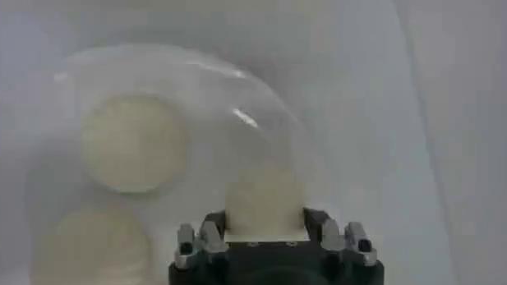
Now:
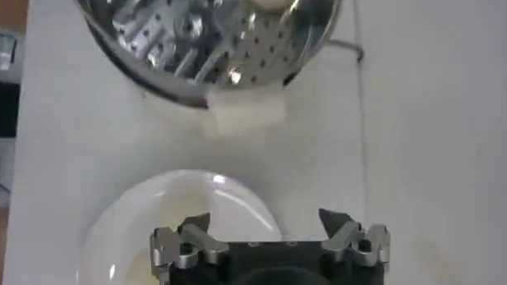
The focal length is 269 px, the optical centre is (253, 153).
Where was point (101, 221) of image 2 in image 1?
out of view
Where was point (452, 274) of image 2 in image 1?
out of view
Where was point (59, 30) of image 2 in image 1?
out of view
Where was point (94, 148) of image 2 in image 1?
out of view
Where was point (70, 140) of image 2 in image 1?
out of view
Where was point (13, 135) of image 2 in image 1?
out of view
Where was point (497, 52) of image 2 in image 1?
out of view
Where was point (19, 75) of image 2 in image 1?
out of view
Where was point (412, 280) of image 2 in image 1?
out of view
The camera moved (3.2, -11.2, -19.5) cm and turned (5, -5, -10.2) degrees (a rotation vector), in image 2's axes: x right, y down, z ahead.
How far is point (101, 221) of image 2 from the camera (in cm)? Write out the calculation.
Match in image 1: out of view, so can't triangulate
Depth ≈ 39.2 cm
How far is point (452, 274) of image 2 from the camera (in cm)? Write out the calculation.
Match in image 1: out of view, so can't triangulate
Depth ≈ 36.0 cm
